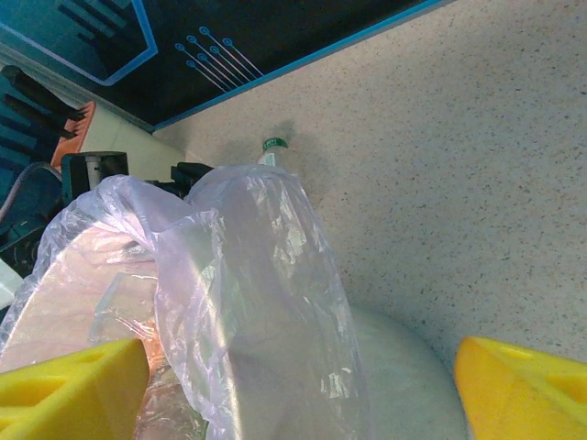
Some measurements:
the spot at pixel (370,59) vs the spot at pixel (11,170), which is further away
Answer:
spot at pixel (11,170)
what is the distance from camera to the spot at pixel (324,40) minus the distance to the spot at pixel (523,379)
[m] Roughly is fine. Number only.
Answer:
0.54
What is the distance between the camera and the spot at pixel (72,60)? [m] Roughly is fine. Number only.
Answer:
0.75
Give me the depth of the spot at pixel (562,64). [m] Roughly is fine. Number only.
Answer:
0.36
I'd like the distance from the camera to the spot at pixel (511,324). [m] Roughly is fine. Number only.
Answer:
0.32
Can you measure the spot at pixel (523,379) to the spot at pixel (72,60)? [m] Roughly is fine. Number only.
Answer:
0.93
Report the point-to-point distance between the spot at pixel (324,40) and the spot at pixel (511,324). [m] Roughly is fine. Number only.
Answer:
0.51
